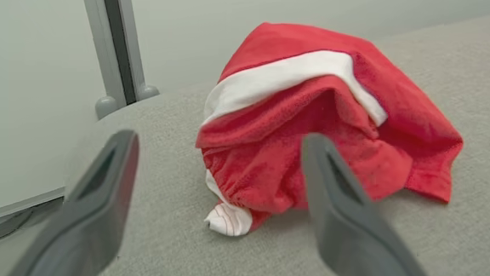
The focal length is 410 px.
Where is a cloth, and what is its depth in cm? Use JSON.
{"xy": [307, 81], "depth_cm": 23.2}
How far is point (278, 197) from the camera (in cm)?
24.9
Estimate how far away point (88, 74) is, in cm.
71.1
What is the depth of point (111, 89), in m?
0.743
